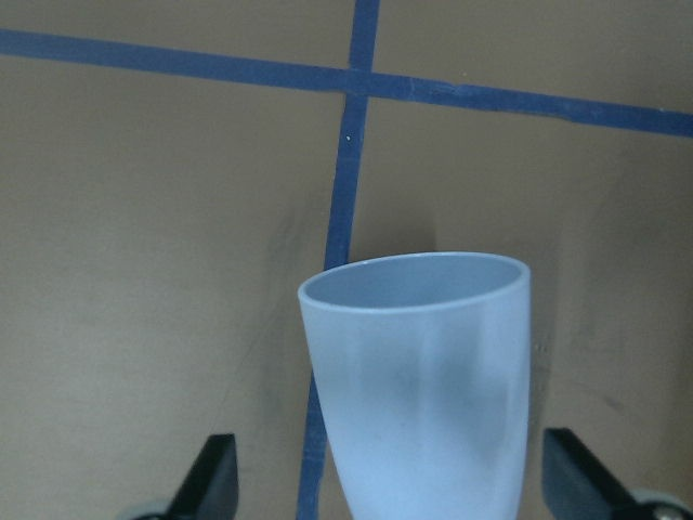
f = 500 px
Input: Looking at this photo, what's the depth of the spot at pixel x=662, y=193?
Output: about 0.217 m
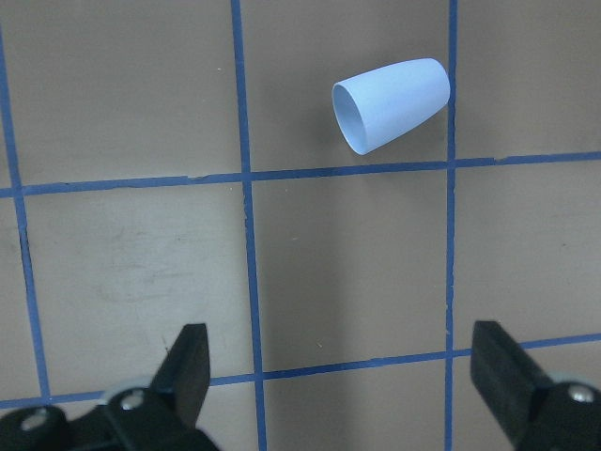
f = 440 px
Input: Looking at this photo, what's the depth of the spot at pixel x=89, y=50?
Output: about 0.450 m
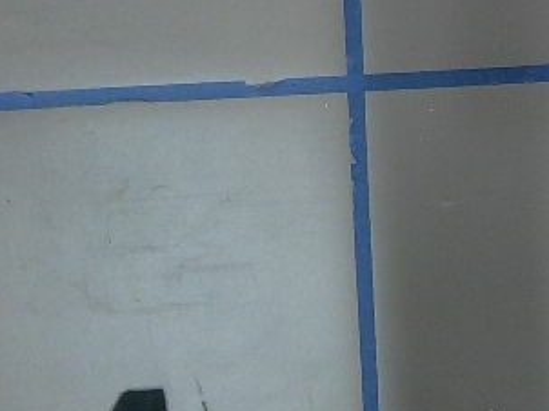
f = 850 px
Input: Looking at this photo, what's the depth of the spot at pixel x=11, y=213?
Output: about 0.522 m
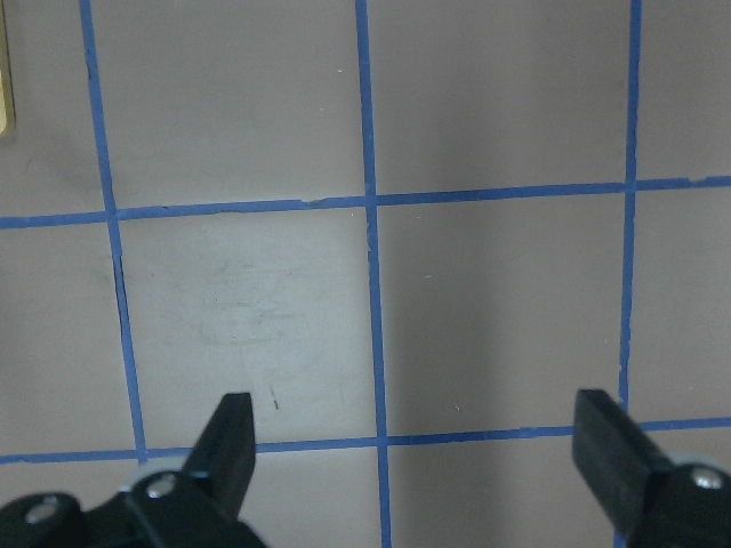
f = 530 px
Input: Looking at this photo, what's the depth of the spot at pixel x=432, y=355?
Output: about 0.518 m
